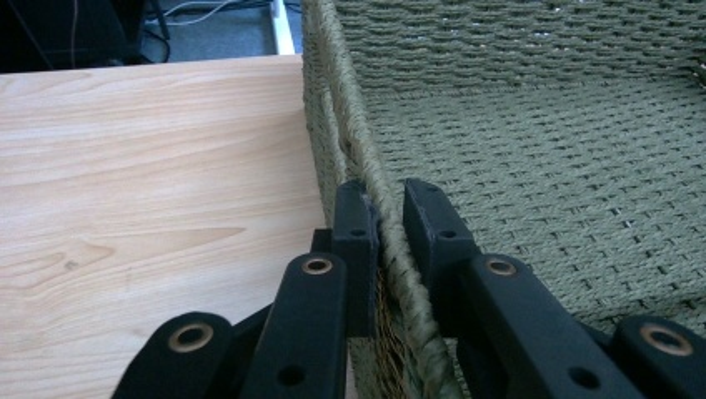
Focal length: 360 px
1. From the camera's point of view, which is nearer: the spot at pixel column 478, row 366 or the spot at pixel column 430, row 165?
(a) the spot at pixel column 478, row 366
(b) the spot at pixel column 430, row 165
(a)
2. does the spot at pixel column 303, row 225 exceed 10 cm in distance from the camera
(a) No
(b) Yes
(b)
3. Check whether the distance from the camera to the spot at pixel column 217, row 243 is below 10 cm.
(a) Yes
(b) No
(b)
4. What distance is there between the spot at pixel column 616, row 245 and the spot at pixel column 395, row 173?
(a) 42.4 cm
(b) 24.4 cm
(c) 73.8 cm
(d) 14.0 cm
(d)
5. What depth does the camera see the spot at pixel column 616, row 245 at?
(a) 80.0 cm
(b) 41.4 cm
(c) 11.1 cm
(d) 21.4 cm
(d)
6. Checking: how far is the spot at pixel column 465, row 177 from my camera right now?
(a) 24.5 cm
(b) 38.2 cm
(a)
7. Is the gap between the camera and the spot at pixel column 395, row 173 smaller than 10 cm?
(a) Yes
(b) No
(b)
